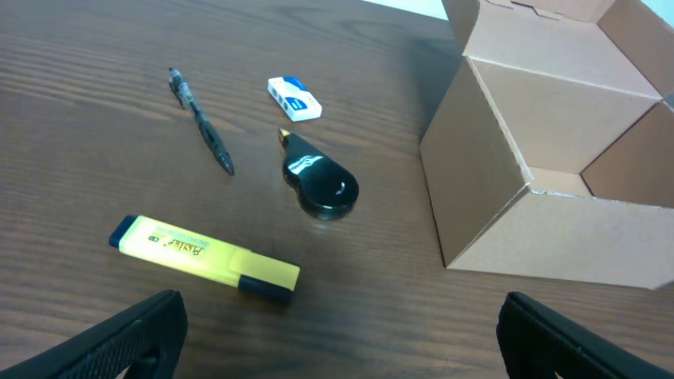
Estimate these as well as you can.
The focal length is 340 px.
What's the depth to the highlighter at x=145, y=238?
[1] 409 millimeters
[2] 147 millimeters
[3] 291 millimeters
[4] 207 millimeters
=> [4]
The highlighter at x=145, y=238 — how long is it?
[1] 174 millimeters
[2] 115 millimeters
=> [2]
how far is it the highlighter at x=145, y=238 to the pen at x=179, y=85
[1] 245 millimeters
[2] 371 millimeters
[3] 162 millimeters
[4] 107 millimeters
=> [3]
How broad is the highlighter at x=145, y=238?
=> 23 millimeters
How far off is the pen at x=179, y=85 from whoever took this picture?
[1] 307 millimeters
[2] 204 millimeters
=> [1]
